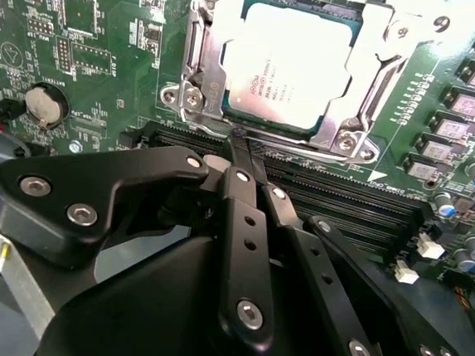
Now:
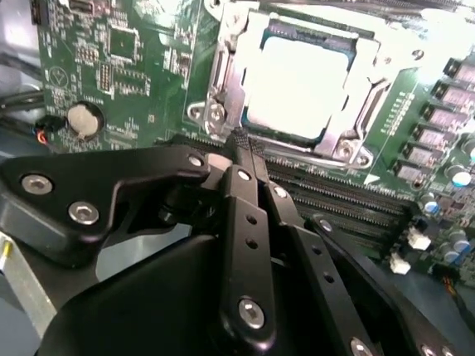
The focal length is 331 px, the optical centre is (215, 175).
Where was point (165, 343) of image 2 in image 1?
on the gripper
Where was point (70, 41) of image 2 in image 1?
[20, 11]
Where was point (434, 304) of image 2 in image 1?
[444, 318]
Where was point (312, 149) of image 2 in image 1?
[306, 141]
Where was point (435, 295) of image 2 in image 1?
[445, 306]
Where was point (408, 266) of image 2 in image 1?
[416, 276]
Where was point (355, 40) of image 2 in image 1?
[361, 5]
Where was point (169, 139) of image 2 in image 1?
[142, 127]
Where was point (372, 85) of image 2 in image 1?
[382, 63]
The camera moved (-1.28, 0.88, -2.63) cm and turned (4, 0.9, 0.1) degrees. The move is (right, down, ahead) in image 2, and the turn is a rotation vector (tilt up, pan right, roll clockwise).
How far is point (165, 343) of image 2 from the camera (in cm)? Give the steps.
Match in image 1: it moves with the camera, so can't triangulate
Estimated depth: about 5.8 cm
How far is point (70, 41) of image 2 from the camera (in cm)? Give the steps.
Match in image 1: (20, 11)
Lens distortion: small
With the camera's turn undone = (20, 11) rotated by (-4, -0.9, -0.1) degrees = (19, 38)
Shift in x = 19 - 70 = -51 px
Pixels from centre = 19 - 215 = -196 px
Depth = (focal length * move right - pixels from centre * move ahead) / shift = (331 * (-1.28) - (-196) * (-2.63)) / (-51) = (-423.68 - 515.48) / (-51) = -939.16 / (-51) = 18.4 cm
